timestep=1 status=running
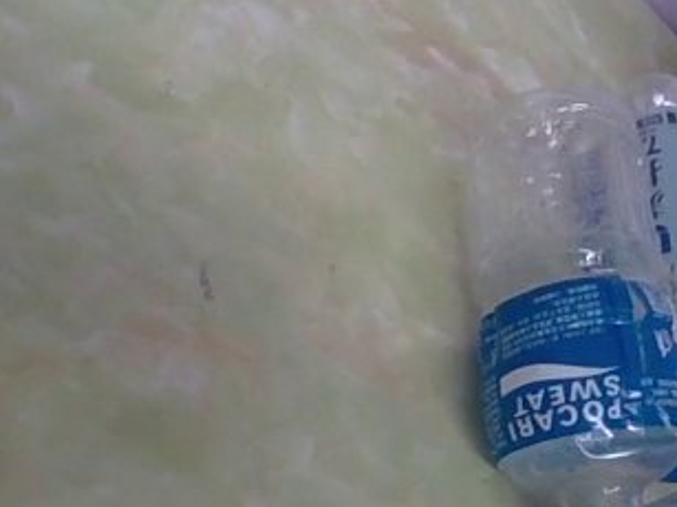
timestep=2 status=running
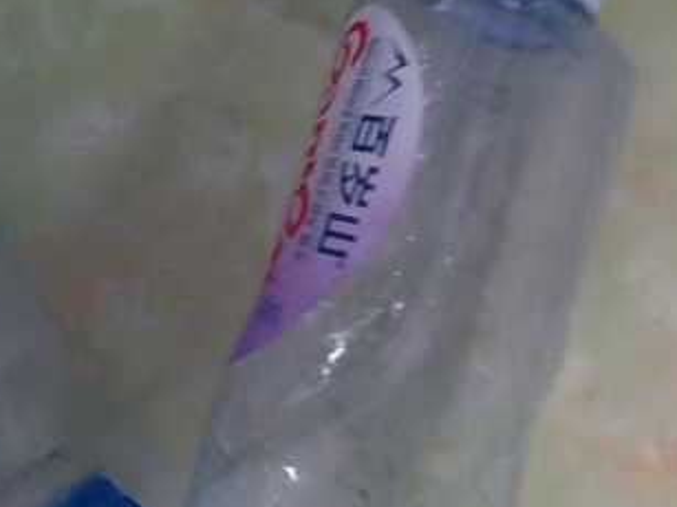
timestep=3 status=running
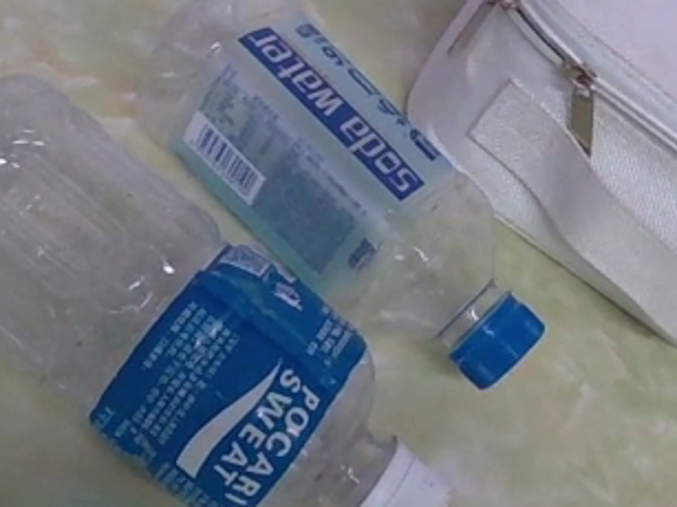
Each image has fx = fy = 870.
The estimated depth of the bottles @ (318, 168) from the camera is 279 millimetres.
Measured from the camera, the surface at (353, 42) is 420 millimetres away.
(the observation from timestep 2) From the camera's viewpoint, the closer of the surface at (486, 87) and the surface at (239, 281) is the surface at (486, 87).
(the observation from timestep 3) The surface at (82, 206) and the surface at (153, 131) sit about 97 millimetres from each other.
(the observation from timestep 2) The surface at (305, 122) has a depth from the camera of 188 millimetres.
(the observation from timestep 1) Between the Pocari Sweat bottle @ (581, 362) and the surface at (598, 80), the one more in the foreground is the Pocari Sweat bottle @ (581, 362).
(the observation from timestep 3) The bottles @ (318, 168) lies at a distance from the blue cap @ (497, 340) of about 81 millimetres.
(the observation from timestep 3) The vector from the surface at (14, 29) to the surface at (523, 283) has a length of 221 millimetres.
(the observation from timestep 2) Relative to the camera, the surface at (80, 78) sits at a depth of 190 millimetres.
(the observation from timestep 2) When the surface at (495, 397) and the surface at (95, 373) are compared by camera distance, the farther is the surface at (95, 373).
